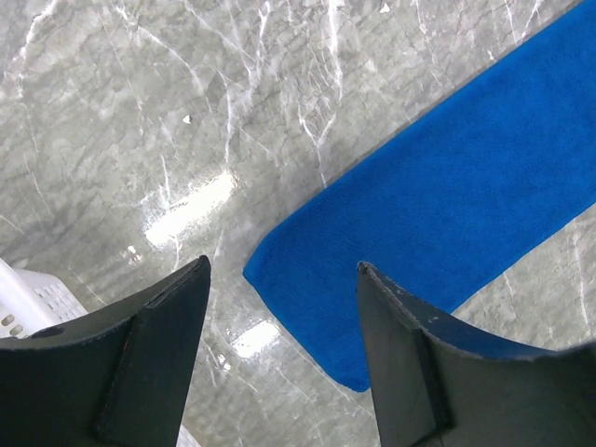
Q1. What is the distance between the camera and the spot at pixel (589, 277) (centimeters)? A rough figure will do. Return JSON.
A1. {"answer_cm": 33}

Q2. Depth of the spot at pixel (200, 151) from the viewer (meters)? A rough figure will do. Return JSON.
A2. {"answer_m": 0.28}

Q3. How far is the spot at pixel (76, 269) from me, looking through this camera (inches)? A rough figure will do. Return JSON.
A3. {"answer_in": 11}

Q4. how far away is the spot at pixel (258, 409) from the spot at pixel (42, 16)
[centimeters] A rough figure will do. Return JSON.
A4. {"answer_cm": 34}

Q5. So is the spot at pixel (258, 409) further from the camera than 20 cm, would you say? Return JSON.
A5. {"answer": true}

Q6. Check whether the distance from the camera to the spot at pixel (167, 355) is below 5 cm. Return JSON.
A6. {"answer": false}

